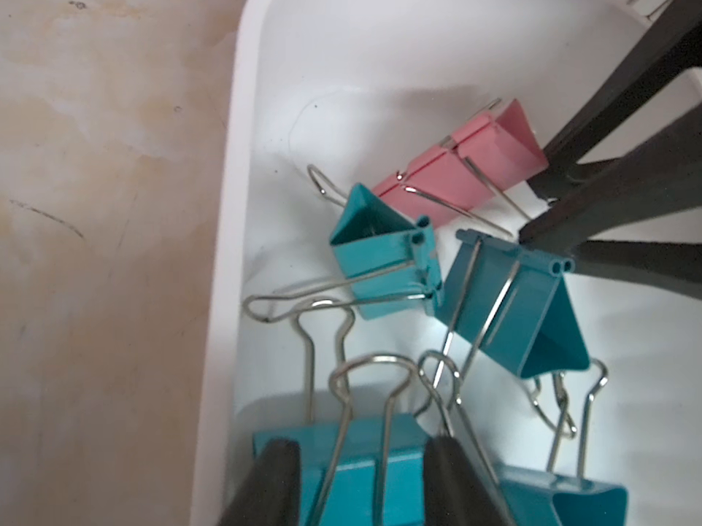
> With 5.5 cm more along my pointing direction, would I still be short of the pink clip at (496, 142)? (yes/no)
yes
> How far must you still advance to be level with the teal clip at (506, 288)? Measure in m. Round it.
0.05 m
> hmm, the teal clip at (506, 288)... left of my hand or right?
right
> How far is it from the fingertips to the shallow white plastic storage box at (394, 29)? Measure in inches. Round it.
5 in
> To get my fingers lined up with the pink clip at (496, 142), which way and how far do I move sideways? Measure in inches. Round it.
2 in to the right
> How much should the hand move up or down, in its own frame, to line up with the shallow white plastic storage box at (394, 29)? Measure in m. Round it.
0.06 m up
